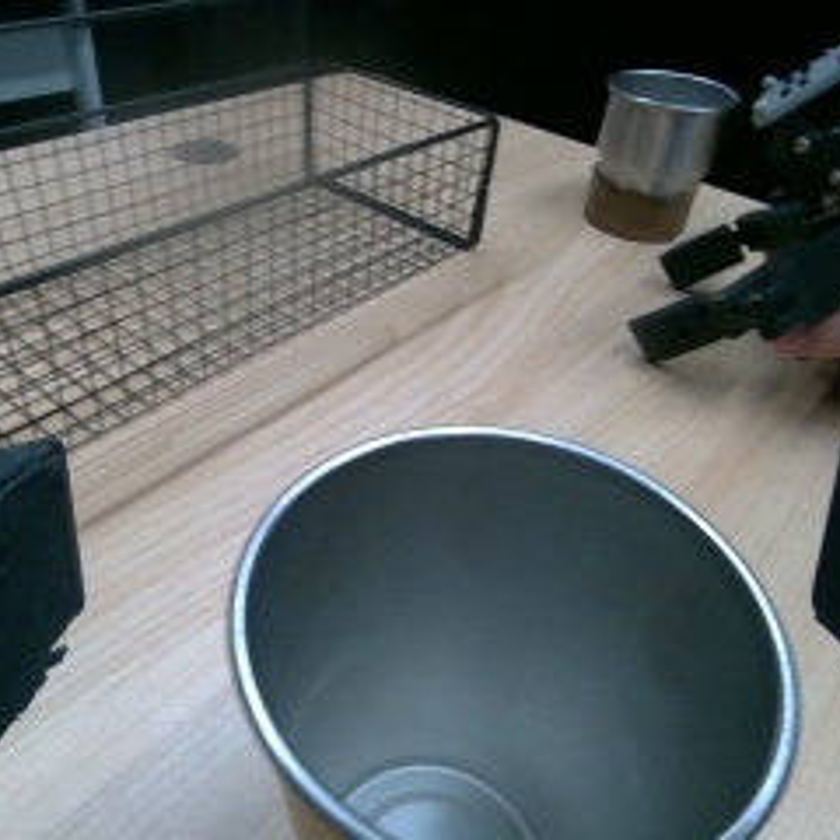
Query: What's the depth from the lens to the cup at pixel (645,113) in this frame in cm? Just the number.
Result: 43.3
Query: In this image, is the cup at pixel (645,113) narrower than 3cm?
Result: No.
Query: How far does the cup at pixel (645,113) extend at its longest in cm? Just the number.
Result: 11.1
